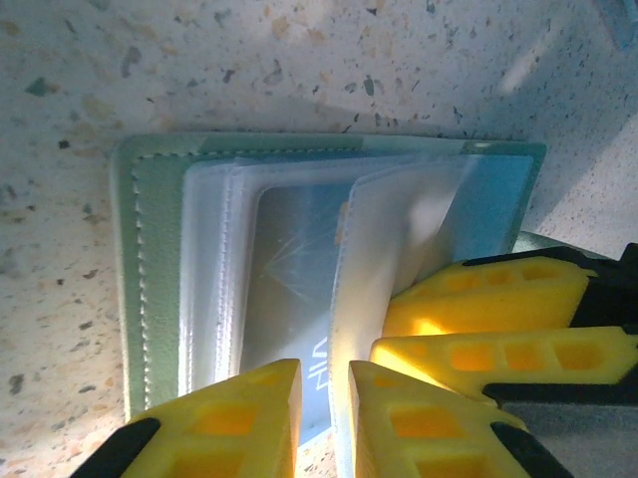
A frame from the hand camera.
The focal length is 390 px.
Comparing the spot at <512, 141> and the blue card seen at <290, 259>, the smaller distance from the camera belongs to the blue card seen at <290, 259>.
In camera coordinates, the spot at <124, 31> has a depth of 6.1 centimeters.
By my estimate, the spot at <236, 81> is 7.5 centimeters from the camera.
The spot at <599, 352> appears at a camera distance of 8.7 centimeters.
Measured from the camera, the spot at <543, 84> is 14.6 centimeters away.
By my estimate, the spot at <267, 54> is 7.6 centimeters from the camera.
